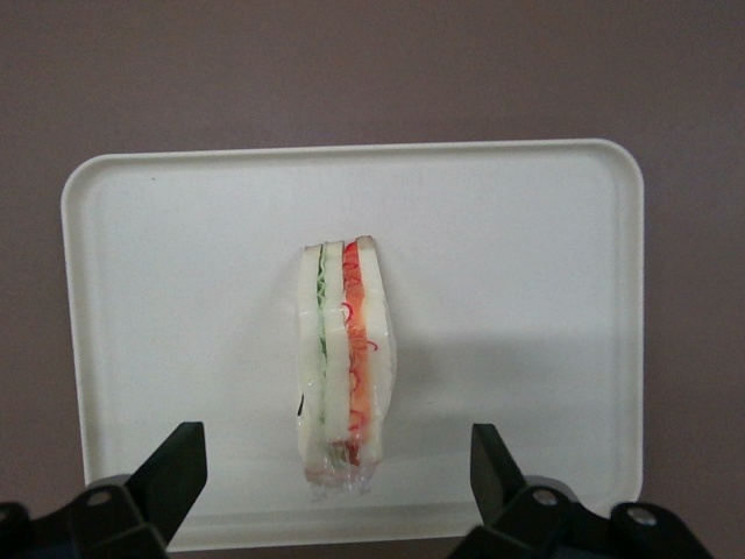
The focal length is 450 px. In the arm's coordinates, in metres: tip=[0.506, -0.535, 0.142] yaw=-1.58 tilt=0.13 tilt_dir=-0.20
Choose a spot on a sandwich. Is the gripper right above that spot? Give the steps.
Sandwich: at (343, 356)
Where the gripper would land: (347, 387)
Error right in the picture ≈ -0.002 m
Error up in the picture ≈ 0.013 m
Picture right, in the arm's axes = (cos(yaw), sin(yaw)) = (cos(-1.58), sin(-1.58)) = (-0.009, -1.000)
Picture up, in the arm's axes = (-sin(yaw), cos(yaw)) = (1.000, -0.009)
Move = error right × picture right + error up × picture up = -0.002 × (-0.009, -1.000) + 0.013 × (1.000, -0.009) = (0.013, 0.002) m
Goal = tip + move = (0.506, -0.535) + (0.013, 0.002) = (0.519, -0.533) m
Distance to move = √(0.013² + 0.002²) = 0.013 m
Lined up (within 0.02 m)? 0.013 < 0.02, so yes
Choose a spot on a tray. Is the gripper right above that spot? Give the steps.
Tray: at (523, 256)
Where the gripper would land: (347, 387)
Error right in the picture ≈ 0.116 m
Error up in the picture ≈ 0.064 m
Picture right, in the arm's axes = (cos(yaw), sin(yaw)) = (cos(-1.58), sin(-1.58)) = (-0.009, -1.000)
Picture up, in the arm's axes = (-sin(yaw), cos(yaw)) = (1.000, -0.009)
Move = error right × picture right + error up × picture up = 0.116 × (-0.009, -1.000) + 0.064 × (1.000, -0.009) = (0.063, -0.117) m
Goal = tip + move = (0.506, -0.535) + (0.063, -0.117) = (0.569, -0.652) m
Distance to move = √(0.063² + (-0.117)²) = 0.133 m
Lined up (within 0.02 m)? 0.133 ≥ 0.02, so no
